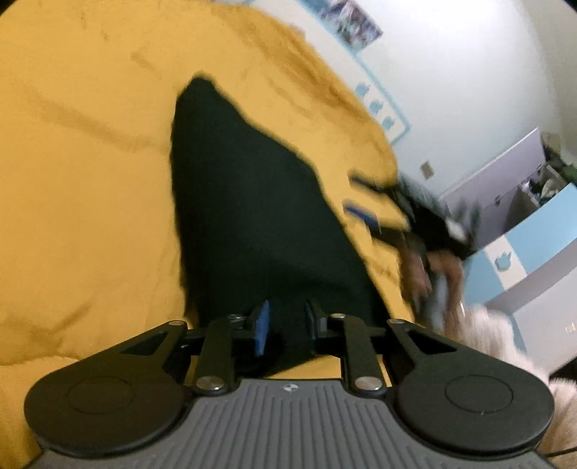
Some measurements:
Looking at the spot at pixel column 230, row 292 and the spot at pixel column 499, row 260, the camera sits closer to the spot at pixel column 230, row 292.
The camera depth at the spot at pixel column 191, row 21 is 54.0 cm.
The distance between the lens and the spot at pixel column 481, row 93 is 164.0 cm.
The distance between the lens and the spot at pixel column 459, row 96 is 171.2 cm.
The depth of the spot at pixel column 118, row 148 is 18.0 cm.
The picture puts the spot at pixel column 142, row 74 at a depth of 26.2 cm.
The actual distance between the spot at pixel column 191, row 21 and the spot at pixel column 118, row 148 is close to 67.4 cm.
